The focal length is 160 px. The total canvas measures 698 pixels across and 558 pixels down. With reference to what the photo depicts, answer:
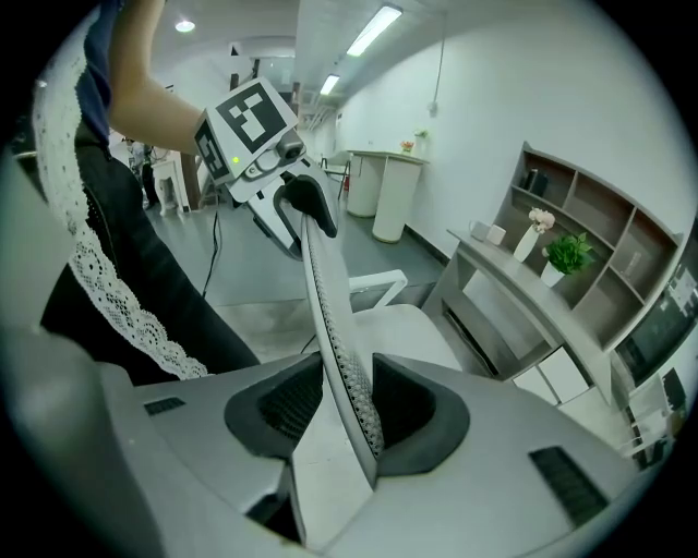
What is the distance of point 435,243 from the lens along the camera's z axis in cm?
138.5

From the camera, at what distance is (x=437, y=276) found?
3.815 ft

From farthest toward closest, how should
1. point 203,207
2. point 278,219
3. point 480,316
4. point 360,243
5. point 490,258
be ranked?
point 203,207 → point 360,243 → point 480,316 → point 490,258 → point 278,219

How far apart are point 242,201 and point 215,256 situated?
4.125 feet

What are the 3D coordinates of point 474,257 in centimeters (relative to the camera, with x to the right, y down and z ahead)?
(57.9, -8.7, 65.1)

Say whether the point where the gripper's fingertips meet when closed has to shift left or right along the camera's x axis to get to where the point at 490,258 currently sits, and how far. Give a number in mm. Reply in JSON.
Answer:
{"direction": "right", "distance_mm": 603}

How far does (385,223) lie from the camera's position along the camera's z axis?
1423 mm

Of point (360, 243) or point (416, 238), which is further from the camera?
point (416, 238)

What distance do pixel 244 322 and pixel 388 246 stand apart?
1232 millimetres

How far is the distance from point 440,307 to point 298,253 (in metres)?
1.222

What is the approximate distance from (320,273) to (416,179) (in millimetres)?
1433

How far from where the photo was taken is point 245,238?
1.281 metres

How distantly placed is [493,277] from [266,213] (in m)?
0.822

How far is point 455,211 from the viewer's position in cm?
113.4

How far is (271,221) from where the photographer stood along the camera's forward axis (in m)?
0.173

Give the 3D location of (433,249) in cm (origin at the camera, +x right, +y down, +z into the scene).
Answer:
(76.9, -25.2, 140.1)

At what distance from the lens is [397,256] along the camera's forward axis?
1.315m

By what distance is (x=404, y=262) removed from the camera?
1261 millimetres

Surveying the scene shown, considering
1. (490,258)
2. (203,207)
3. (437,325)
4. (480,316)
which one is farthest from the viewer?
(203,207)

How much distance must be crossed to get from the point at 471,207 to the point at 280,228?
1340 mm

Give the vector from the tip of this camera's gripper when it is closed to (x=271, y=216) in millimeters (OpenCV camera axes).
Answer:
(-82, -122, 65)

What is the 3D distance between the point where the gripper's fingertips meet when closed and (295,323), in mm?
908

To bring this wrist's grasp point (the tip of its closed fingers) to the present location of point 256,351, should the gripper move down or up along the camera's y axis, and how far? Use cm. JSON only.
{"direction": "down", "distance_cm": 38.3}

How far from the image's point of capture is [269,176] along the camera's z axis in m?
0.156

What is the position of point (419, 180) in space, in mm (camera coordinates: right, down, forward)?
(695, -957, 1431)

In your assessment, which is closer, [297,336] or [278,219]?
[278,219]

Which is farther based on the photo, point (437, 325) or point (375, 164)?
point (375, 164)
